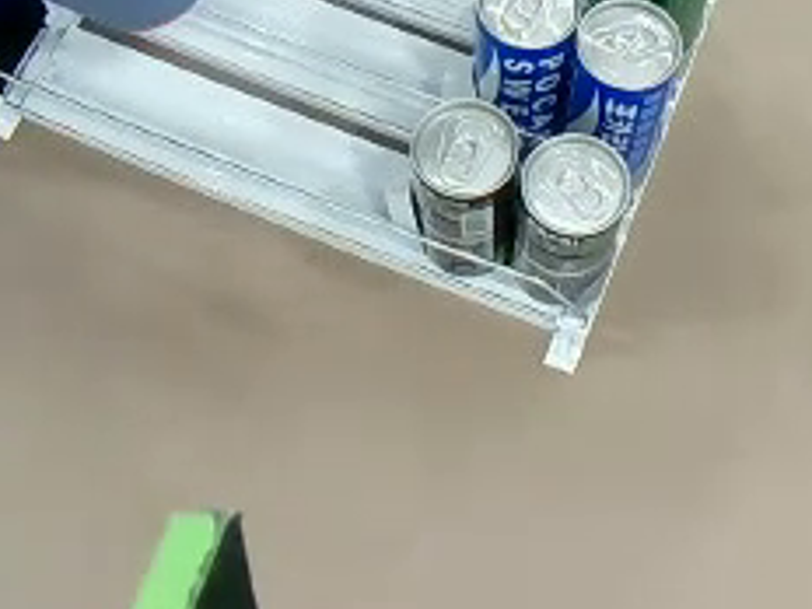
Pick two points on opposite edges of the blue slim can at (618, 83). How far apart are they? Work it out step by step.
True size ≈ 5.0 cm
Edges: (574, 72), (673, 97)
Apparent size = √((673 - 574)² + (97 - 72)²) = 102 px
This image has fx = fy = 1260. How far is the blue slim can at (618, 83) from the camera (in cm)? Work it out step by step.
Distance from the camera = focal length · true size / apparent size = 1260 · 5.0 / 102 = 61.8 cm
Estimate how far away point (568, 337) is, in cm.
66.4
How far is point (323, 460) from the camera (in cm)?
64.1
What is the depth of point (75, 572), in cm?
59.9
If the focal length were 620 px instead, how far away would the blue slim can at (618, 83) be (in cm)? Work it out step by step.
Distance from the camera = focal length · true size / apparent size = 620 · 5.0 / 102 = 30.4 cm
